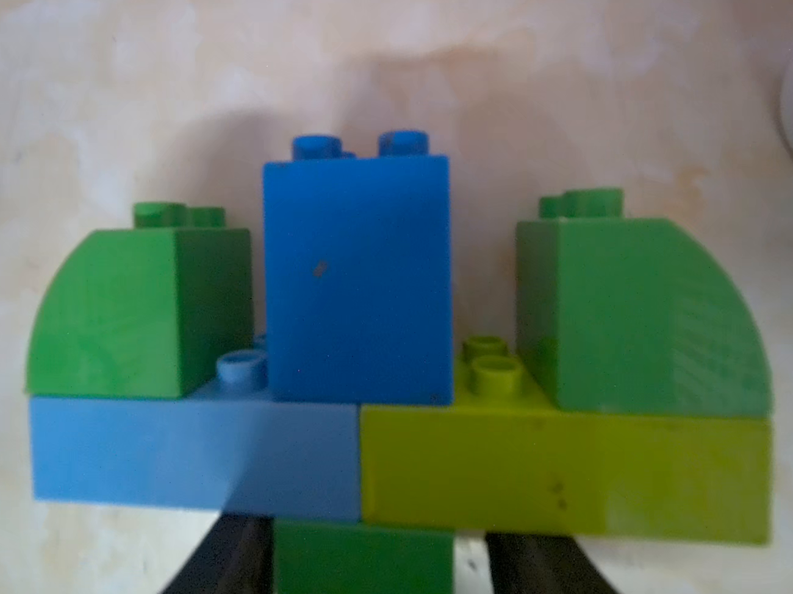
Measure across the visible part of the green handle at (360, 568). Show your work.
Real size ≈ 3.1 cm
Edge pixels: (274, 568), (453, 568)
Apparent size = 453 - 274 = 179 px
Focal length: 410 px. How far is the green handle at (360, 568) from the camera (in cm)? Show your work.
Depth = focal length · real size / apparent size = 410 · 3.1 / 179 = 7.1 cm
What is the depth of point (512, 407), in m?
0.067
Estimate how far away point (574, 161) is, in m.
0.095
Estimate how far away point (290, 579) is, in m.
0.071
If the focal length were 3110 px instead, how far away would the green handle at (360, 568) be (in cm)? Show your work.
Depth = focal length · real size / apparent size = 3110 · 3.1 / 179 = 53.9 cm
